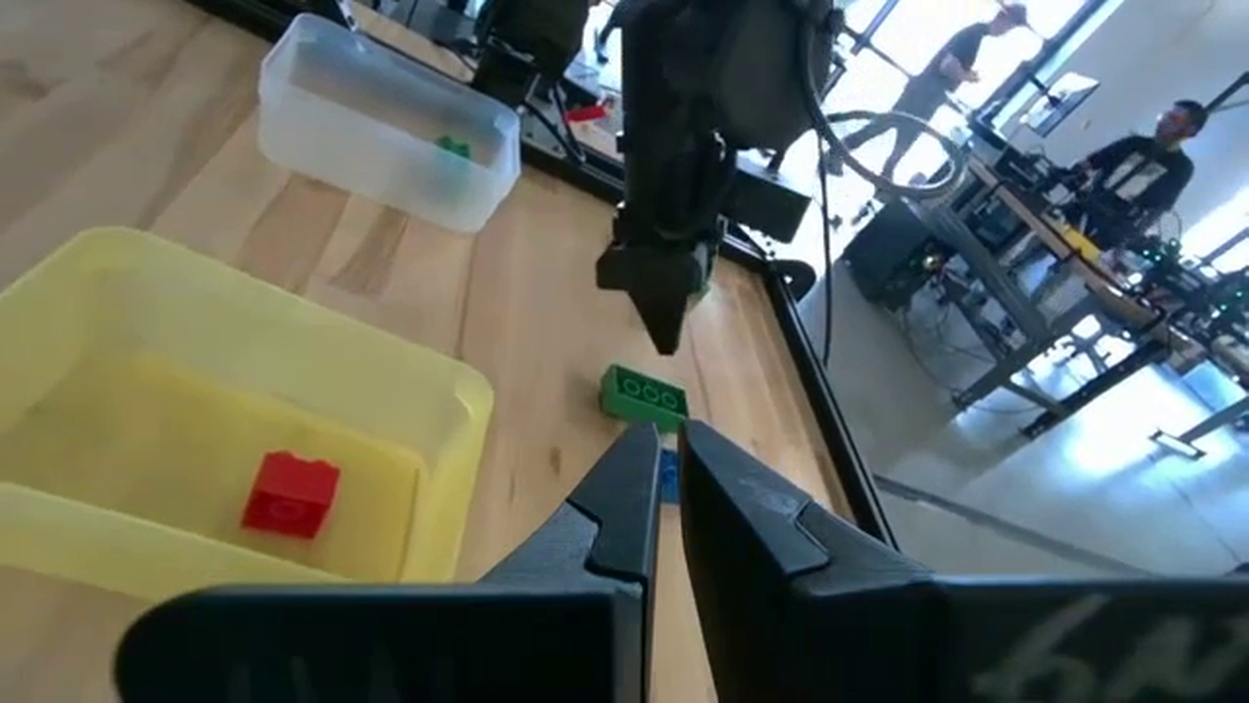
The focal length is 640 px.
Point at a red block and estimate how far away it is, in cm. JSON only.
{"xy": [293, 489], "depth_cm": 26.9}
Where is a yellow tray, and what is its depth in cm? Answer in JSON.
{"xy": [180, 372], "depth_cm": 30.9}
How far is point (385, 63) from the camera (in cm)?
52.9
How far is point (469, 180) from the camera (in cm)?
47.4
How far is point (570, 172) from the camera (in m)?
0.673
